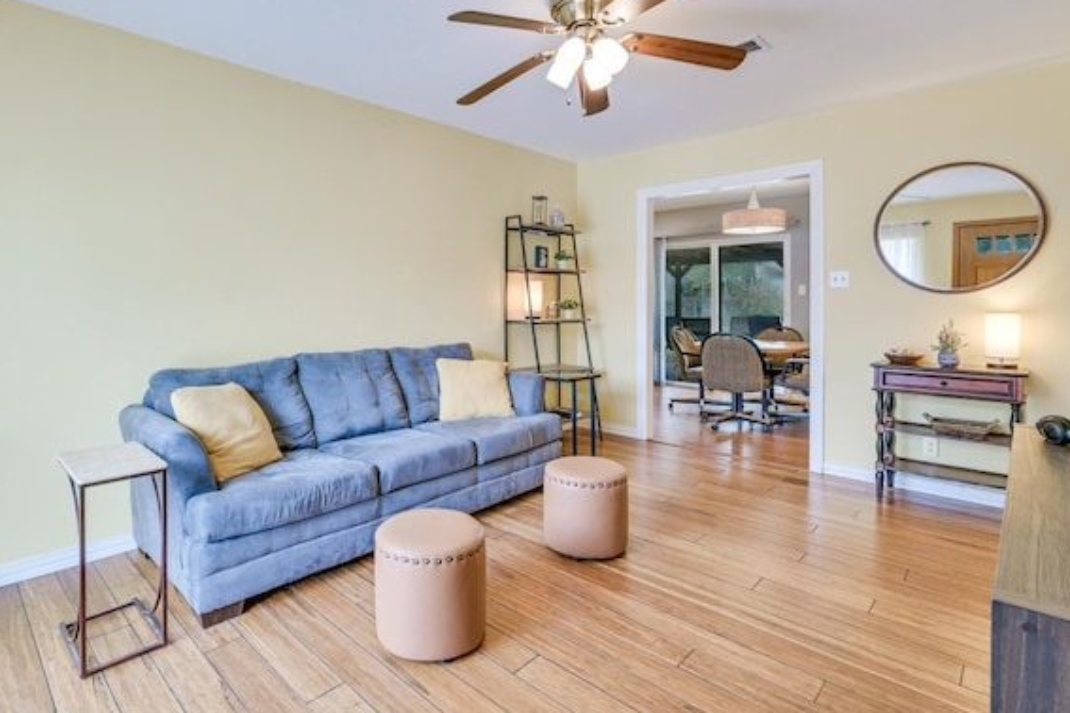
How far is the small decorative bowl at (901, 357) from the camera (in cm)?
343.9
